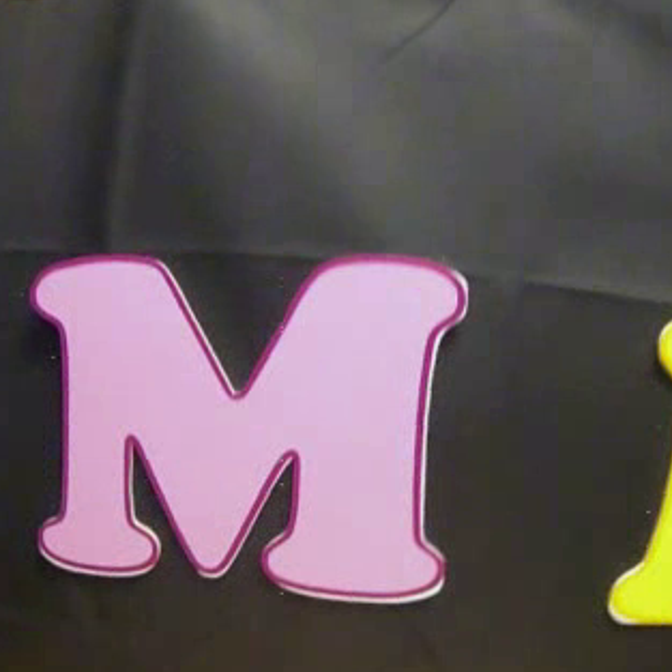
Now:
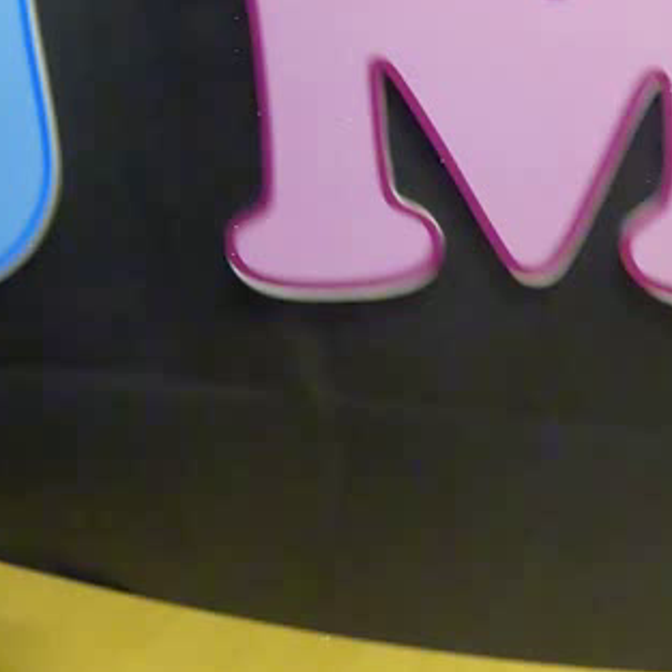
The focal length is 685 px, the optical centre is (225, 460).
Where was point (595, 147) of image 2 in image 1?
[248, 501]
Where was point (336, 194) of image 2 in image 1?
[100, 515]
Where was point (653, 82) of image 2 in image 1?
[289, 458]
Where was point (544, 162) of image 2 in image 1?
[218, 510]
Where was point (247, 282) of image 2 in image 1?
[48, 559]
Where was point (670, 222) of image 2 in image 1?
[290, 546]
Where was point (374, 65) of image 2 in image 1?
[129, 438]
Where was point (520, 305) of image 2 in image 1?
[205, 585]
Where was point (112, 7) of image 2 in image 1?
out of view
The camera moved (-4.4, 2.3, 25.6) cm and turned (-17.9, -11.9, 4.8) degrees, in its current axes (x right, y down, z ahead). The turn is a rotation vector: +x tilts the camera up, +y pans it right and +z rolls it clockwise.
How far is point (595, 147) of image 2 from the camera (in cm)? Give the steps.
In image 1: (248, 501)
Lens distortion: too large to triangulate
Depth by eye ≈ 24.9 cm
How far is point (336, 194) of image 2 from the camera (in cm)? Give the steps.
In image 1: (100, 515)
Lens distortion: too large to triangulate
Depth by eye ≈ 31.8 cm
